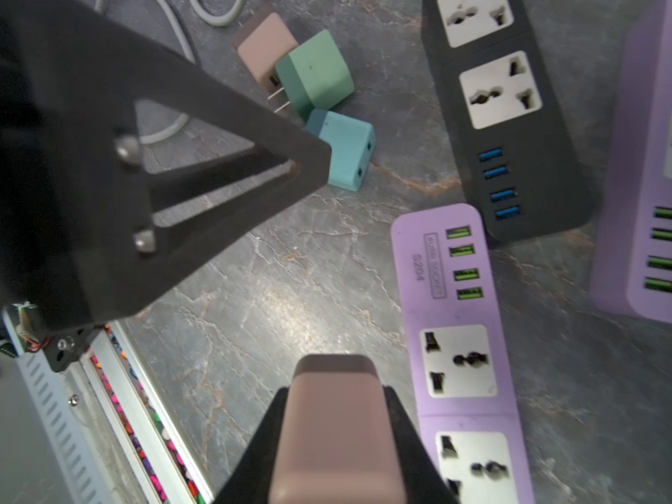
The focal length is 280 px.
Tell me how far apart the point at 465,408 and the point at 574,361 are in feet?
0.234

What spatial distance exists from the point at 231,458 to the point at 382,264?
0.594 feet

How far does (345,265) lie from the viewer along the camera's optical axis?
20.5 cm

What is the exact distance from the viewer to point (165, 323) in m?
0.250

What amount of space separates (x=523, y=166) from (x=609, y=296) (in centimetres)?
7.4

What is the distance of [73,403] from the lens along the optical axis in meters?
0.270

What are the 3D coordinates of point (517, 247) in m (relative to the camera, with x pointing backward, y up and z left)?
(-0.175, 0.003, -0.111)

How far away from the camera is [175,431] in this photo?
0.239 meters

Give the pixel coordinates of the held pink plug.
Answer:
(335, 436)

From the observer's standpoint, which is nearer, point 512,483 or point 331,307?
point 512,483

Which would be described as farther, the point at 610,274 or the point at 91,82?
the point at 610,274

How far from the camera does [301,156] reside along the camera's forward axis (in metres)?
0.098

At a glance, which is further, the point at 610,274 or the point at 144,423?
the point at 144,423

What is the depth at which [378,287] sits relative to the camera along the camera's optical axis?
198mm

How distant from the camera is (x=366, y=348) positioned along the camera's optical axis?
7.75 inches

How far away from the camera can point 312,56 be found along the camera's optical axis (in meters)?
0.195

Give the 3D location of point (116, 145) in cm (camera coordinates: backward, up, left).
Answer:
(-5.9, 2.1, 4.7)

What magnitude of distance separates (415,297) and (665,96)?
0.487ft
